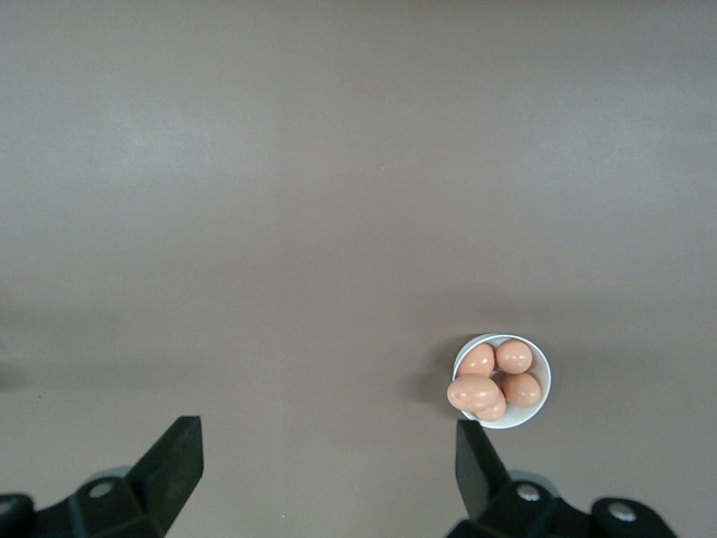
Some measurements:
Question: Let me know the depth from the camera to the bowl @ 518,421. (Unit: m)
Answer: About 0.528 m

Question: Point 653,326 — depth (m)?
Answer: About 0.555 m

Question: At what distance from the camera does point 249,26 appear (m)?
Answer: About 0.497 m

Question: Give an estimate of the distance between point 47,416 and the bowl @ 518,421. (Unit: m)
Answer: About 0.608 m

